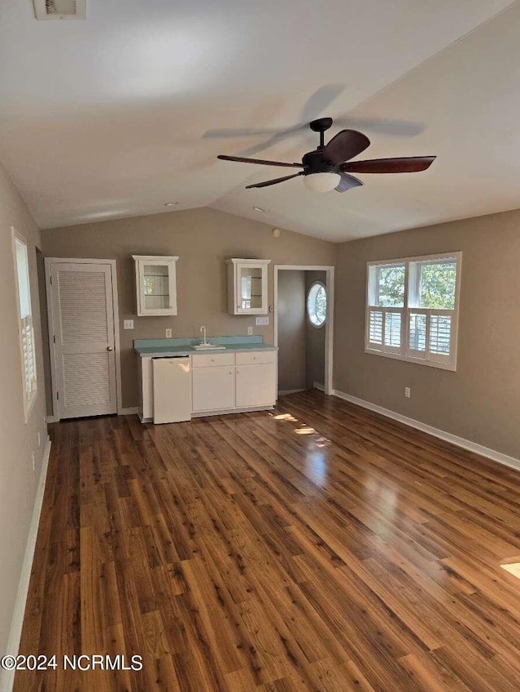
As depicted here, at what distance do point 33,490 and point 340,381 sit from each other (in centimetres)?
476

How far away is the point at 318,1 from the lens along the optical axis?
157cm

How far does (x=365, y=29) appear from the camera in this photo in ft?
6.02

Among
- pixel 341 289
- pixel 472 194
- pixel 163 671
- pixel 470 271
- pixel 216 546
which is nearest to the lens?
pixel 163 671

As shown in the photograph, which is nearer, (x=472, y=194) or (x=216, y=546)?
(x=216, y=546)

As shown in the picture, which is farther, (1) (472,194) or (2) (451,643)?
(1) (472,194)

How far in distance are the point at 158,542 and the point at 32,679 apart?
3.53 ft

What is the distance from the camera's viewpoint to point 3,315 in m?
2.40

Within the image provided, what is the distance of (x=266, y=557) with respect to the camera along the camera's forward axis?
276 centimetres

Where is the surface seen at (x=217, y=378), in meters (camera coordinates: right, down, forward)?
(-0.55, 0.43, 5.84)

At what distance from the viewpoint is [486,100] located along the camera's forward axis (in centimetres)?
242

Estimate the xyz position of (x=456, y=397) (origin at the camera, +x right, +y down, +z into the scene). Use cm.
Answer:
(210, 55, 476)

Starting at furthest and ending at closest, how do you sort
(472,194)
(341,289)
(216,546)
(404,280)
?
1. (341,289)
2. (404,280)
3. (472,194)
4. (216,546)

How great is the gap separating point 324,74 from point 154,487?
321cm

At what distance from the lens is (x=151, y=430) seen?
533 centimetres

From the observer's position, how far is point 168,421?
5564 millimetres

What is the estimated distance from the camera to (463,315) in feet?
15.1

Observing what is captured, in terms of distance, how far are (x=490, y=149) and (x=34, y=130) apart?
2.76 meters

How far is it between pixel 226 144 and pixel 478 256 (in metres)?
2.76

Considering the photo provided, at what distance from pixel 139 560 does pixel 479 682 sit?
6.12ft

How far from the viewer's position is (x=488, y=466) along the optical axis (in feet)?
13.6

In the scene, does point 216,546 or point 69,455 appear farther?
point 69,455

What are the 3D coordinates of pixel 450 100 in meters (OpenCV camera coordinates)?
(1.08, -1.38, 2.51)
